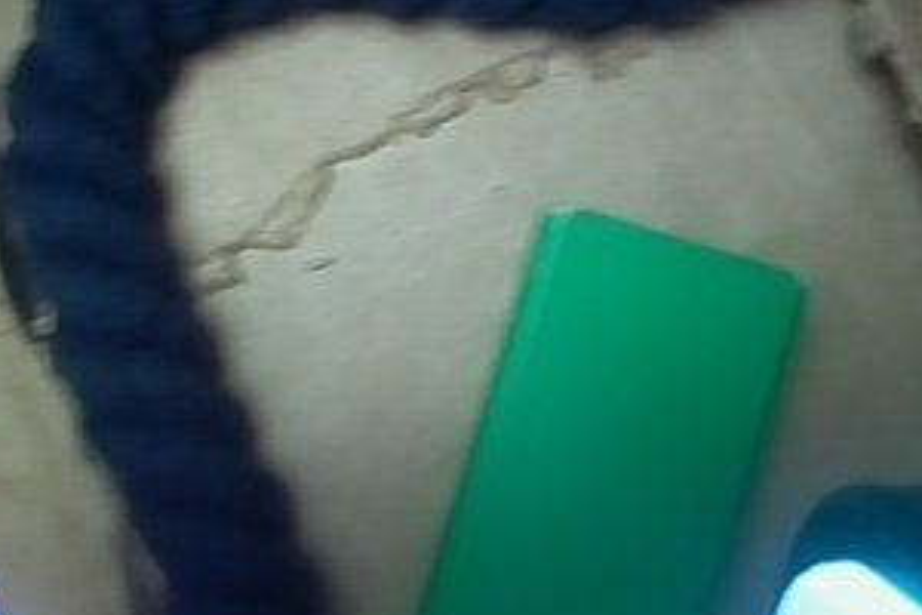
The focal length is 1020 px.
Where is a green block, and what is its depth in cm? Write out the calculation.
Location: (567, 610)
Opposite edges: (468, 466), (726, 549)
Apparent size = √((726 - 468)² + (549 - 466)²) = 271 px
Physical size ≈ 2.8 cm
Depth = focal length × physical size / apparent size = 1020 × 2.8 / 271 = 10.5 cm
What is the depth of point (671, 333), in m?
0.11
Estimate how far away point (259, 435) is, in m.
0.13
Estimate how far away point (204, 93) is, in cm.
13.2
